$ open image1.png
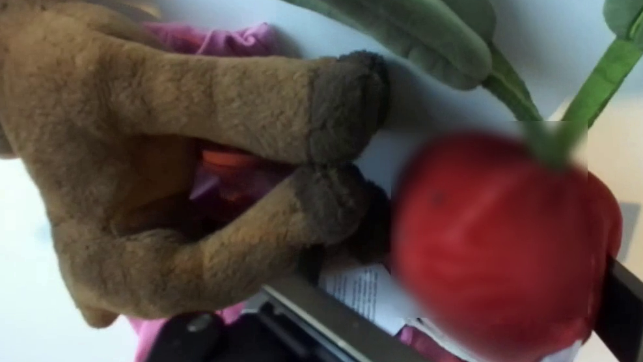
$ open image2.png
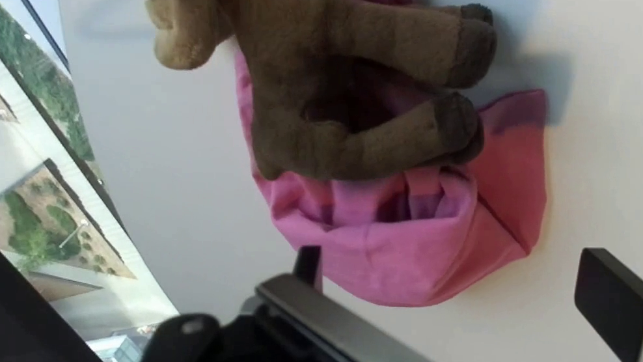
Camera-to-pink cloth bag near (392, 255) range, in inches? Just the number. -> 11.0
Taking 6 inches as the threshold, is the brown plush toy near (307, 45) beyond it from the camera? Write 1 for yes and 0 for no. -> 1
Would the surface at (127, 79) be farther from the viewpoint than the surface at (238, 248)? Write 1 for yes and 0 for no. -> 0
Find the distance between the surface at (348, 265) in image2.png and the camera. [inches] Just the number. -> 11.7
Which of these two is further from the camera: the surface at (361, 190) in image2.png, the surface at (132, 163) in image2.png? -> surface at (132, 163) in image2.png
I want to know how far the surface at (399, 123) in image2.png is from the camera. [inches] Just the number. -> 9.0
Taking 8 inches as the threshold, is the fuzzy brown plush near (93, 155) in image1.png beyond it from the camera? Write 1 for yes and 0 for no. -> 0
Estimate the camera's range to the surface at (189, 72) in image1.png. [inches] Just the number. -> 5.4
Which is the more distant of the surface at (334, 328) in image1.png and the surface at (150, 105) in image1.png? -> surface at (150, 105) in image1.png
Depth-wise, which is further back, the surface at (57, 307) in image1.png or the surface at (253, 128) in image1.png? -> surface at (57, 307) in image1.png
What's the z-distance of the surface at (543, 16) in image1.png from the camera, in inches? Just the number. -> 6.4
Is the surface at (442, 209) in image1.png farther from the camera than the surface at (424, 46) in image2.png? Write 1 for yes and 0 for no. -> 0
